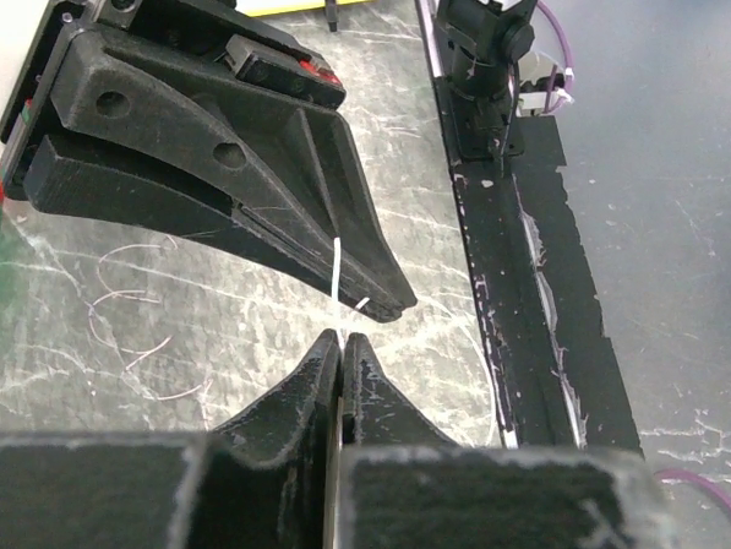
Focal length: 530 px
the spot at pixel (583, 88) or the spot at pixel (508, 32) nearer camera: the spot at pixel (508, 32)
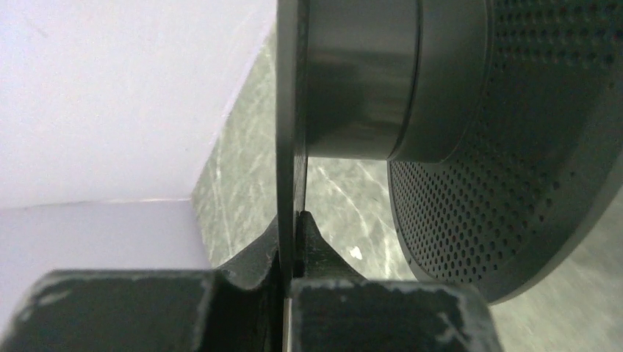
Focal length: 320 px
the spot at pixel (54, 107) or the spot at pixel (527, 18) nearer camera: the spot at pixel (527, 18)
